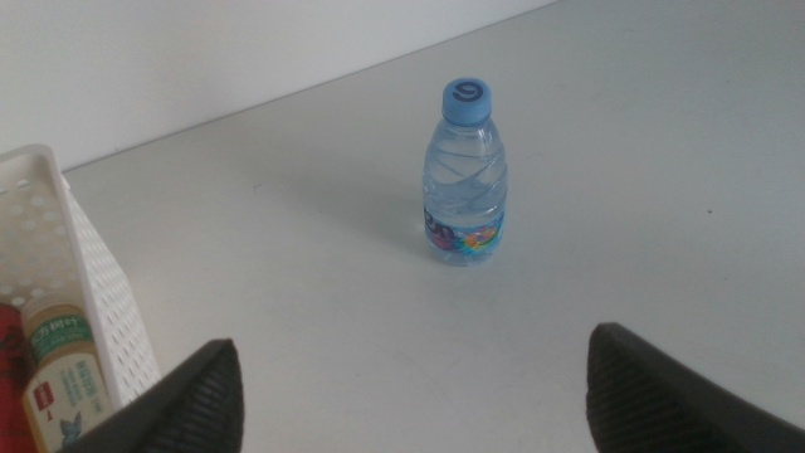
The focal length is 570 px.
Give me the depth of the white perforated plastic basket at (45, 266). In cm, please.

42.6 cm

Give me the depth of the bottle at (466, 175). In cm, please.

39.1 cm

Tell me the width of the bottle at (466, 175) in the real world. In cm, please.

6.0 cm

